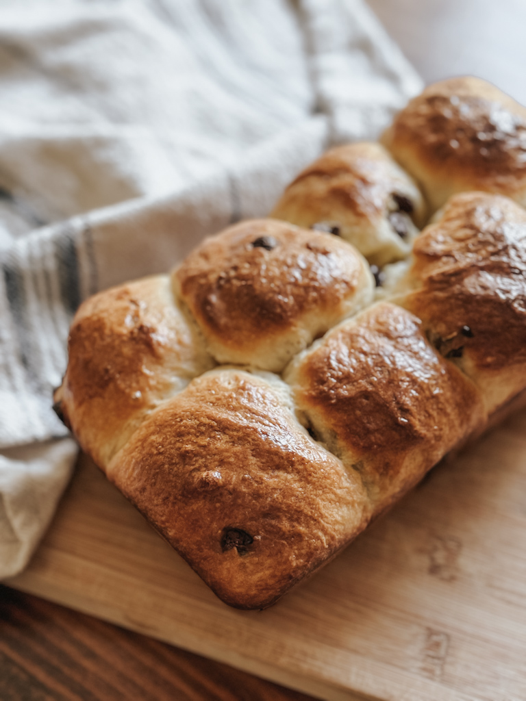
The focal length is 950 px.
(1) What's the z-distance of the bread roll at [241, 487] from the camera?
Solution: It's roughly 25.6 cm from the lens.
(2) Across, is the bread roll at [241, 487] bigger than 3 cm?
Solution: yes
